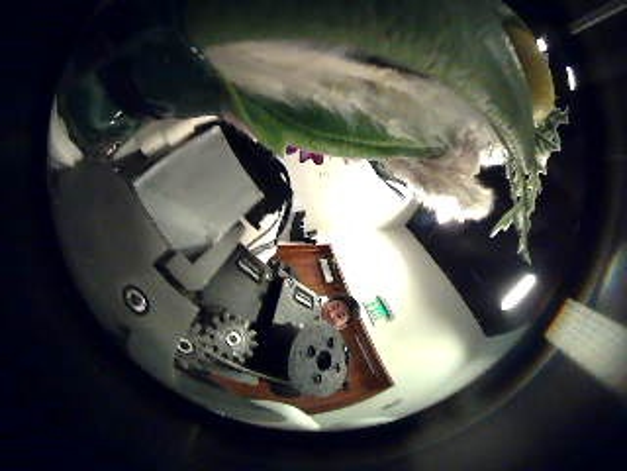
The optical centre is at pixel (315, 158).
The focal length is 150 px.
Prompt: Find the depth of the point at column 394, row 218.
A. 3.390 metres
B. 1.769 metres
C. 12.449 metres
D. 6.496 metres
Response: B.

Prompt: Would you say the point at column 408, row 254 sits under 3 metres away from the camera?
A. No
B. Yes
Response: B.

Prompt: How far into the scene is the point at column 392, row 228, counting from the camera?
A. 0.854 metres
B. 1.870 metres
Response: B.

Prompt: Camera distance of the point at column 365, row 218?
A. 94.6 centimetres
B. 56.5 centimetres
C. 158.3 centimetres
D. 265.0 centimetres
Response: C.

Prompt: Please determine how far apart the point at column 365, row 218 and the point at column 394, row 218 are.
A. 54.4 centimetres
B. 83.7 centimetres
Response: A.

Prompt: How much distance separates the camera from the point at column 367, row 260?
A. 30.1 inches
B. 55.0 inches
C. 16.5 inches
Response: B.

